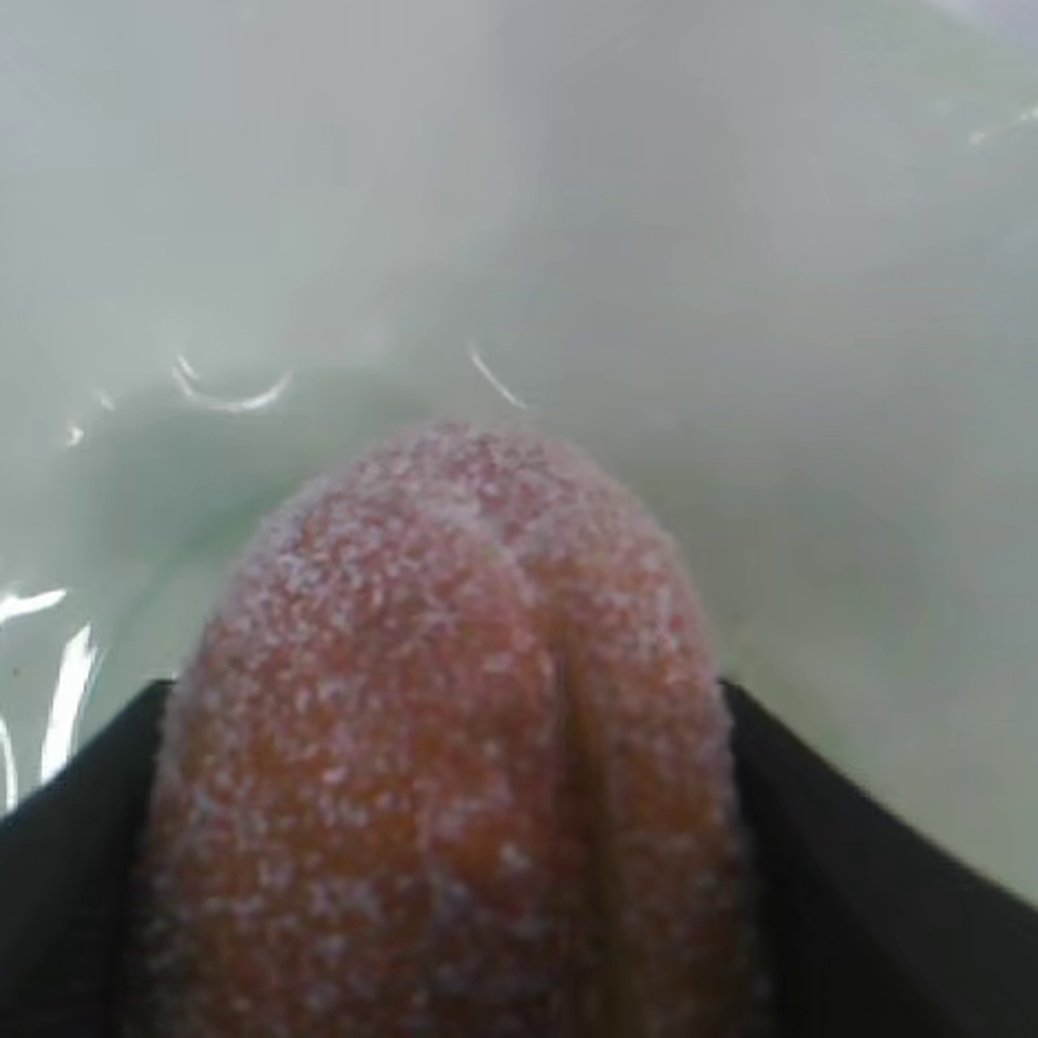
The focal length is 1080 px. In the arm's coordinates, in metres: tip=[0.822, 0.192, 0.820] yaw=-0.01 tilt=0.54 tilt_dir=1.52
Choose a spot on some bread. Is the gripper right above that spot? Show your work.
Bread: pixel (442, 751)
Spot straight below the gripper: (442, 757)
Gap right in the picture ≈ -0.001 m
Gap up in the picture ≈ 0.003 m
Picture right, in the arm's axes = (cos(yaw), sin(yaw)) = (cos(-0.01), sin(-0.01)) = (1.000, -0.010)
Picture up, in the arm's axes = (-sin(yaw), cos(yaw)) = (0.010, 1.000)
Move = gap right × picture right + gap up × picture up = -0.001 × (1.000, -0.010) + 0.003 × (0.010, 1.000) = (-0.001, 0.003) m
Target = tip + move = (0.822, 0.192) + (-0.001, 0.003) = (0.821, 0.195) m
Distance to move = √((-0.001)² + 0.003²) = 0.003 m
Lined up (within 0.02 m)? 0.003 < 0.02, so yes
